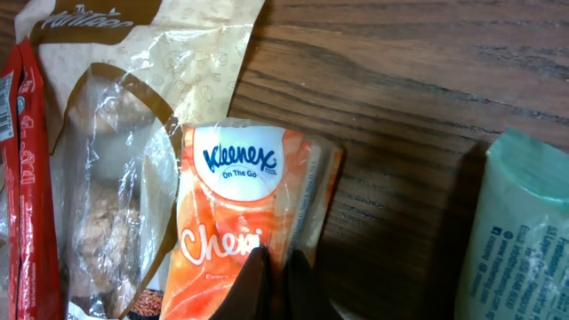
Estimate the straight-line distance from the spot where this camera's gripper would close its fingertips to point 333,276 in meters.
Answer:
0.022

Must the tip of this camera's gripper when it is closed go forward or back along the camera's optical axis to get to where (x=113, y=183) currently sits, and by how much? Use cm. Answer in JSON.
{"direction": "forward", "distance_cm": 2.3}

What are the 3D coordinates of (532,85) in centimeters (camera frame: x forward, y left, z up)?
(8.2, -7.2, 2.1)

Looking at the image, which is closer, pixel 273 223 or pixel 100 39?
pixel 273 223

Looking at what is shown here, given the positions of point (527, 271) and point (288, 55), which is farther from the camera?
point (288, 55)

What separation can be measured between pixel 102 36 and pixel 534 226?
151 millimetres

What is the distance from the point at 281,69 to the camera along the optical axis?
0.113 meters

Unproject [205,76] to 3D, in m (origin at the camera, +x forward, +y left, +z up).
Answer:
(0.112, 0.030, 0.032)

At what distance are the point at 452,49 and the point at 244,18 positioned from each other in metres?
0.071

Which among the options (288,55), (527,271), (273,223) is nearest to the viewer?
(527,271)

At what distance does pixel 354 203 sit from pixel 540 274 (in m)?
0.051

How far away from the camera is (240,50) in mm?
111

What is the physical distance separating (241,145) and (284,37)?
50 millimetres

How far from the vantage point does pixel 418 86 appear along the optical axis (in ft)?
0.307

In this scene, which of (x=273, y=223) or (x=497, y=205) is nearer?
(x=497, y=205)

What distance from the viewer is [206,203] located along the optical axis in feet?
0.311

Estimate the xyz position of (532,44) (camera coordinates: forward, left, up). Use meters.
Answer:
(0.082, -0.072, 0.033)

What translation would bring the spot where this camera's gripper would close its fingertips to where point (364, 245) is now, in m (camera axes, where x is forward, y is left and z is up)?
(0.004, -0.029, 0.005)

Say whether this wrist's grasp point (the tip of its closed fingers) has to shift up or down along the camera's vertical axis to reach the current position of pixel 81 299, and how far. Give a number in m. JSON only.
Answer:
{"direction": "down", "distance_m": 0.022}

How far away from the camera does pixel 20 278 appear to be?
0.378 feet

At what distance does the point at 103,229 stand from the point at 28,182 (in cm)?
3.8

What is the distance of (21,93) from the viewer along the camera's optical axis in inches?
4.94

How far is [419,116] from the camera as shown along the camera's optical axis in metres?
0.093

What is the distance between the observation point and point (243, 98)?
119 mm

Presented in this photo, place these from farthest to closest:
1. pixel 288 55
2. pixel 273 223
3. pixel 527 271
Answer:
1. pixel 288 55
2. pixel 273 223
3. pixel 527 271

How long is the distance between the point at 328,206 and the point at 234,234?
35 mm

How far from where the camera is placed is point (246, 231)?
0.091 meters
